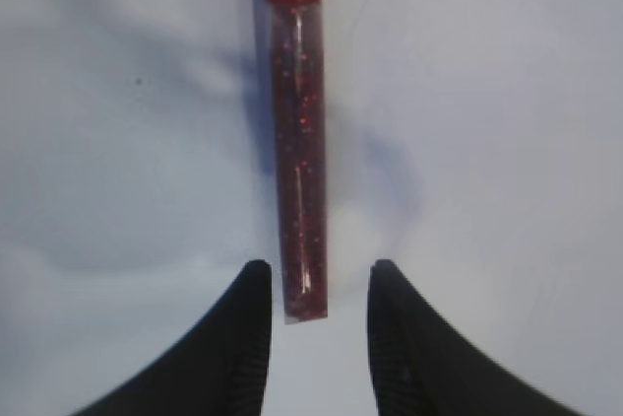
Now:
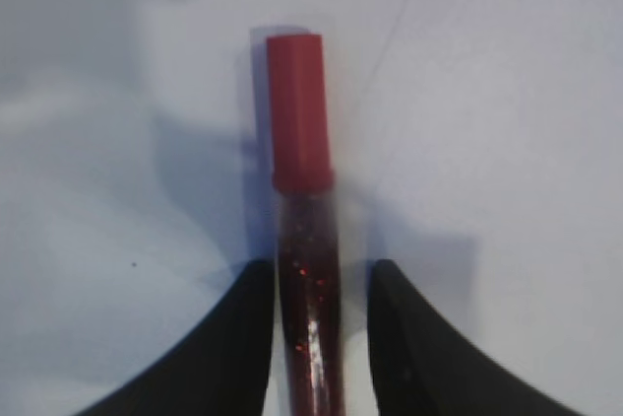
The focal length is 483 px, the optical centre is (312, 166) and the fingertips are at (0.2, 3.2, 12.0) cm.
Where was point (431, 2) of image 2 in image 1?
out of view
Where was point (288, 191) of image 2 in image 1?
[281, 4]
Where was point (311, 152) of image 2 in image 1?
out of view
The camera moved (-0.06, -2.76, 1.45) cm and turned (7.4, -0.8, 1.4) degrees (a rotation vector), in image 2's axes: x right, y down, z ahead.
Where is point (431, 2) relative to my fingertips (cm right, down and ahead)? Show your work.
Same point in image 1: out of view, so can't triangulate
Depth: about 10.3 cm
Right of the camera = (x - centre x) * depth / focal length = (431 - 312) * 10.3 / 483 = 2.5 cm
Down from the camera = (y - centre y) * depth / focal length = (2 - 166) * 10.3 / 483 = -3.5 cm
Offset = (right, down, depth) - fingertips = (2.5, -3.5, 10.3) - (0.2, 3.2, 12.0) = (2.3, -6.7, -1.7) cm
If I closed now, would that point be between the fingertips? no
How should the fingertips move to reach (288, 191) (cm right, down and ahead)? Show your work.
Same point in image 1: (281, 4)
Lens distortion: small
With the camera's turn undone = (281, 4) rotated by (-7.4, 0.8, -1.4) degrees = (286, 72)
Shift in y = 72 - 191 = -119 px
Pixels from centre = 72 - 166 = -94 px
Depth = (focal length * move down - pixels from centre * move ahead) / shift = (483 * (-2.76) - (-94) * 1.45) / (-119) = (-1333.08 - (-136.3)) / (-119) = -1196.78 / (-119) = 10.1 cm
Right of the camera = (x - centre x) * depth / focal length = (288 - 312) * 10.1 / 483 = -0.5 cm
Down from the camera = (y - centre y) * depth / focal length = (191 - 166) * 10.1 / 483 = 0.5 cm
Offset = (right, down, depth) - fingertips = (-0.5, 0.5, 10.1) - (0.2, 3.2, 12.0) = (-0.7, -2.7, -1.9) cm
If I closed now, would that point be between the fingertips? no
